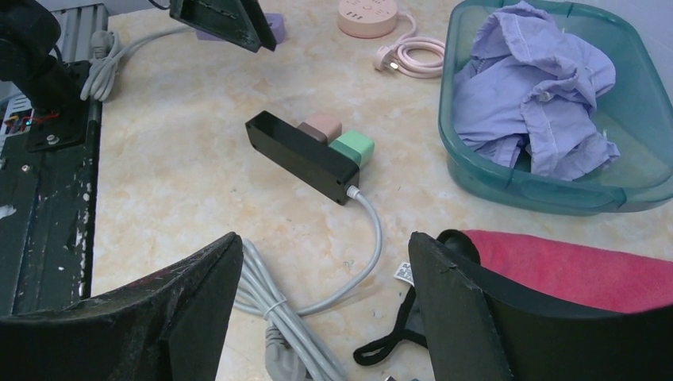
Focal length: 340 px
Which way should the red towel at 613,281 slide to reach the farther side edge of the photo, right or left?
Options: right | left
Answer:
left
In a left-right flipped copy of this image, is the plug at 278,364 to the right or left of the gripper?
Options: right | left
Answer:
right
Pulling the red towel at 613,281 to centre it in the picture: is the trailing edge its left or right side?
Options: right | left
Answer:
right
